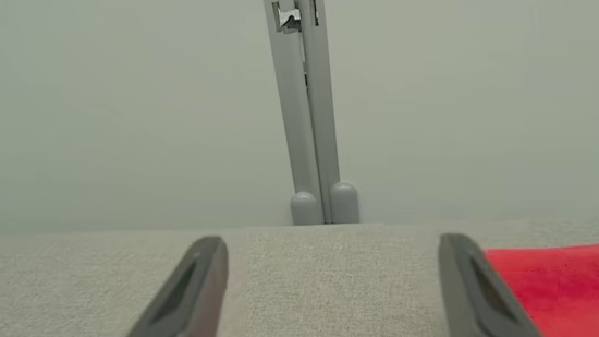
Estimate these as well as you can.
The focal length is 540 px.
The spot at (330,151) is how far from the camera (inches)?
28.9 in

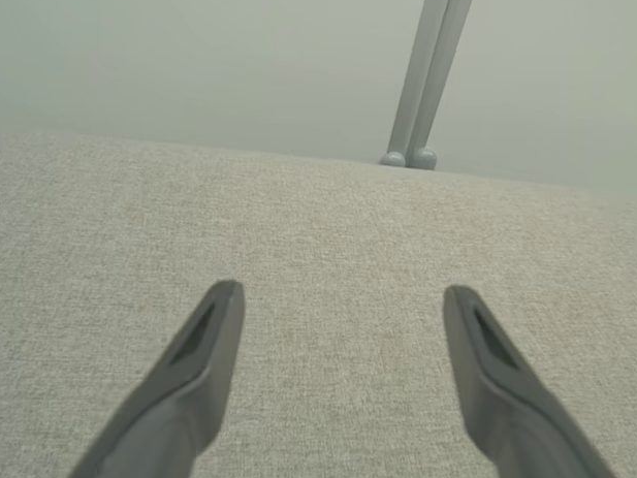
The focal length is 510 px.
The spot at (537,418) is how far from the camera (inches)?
2.7 in

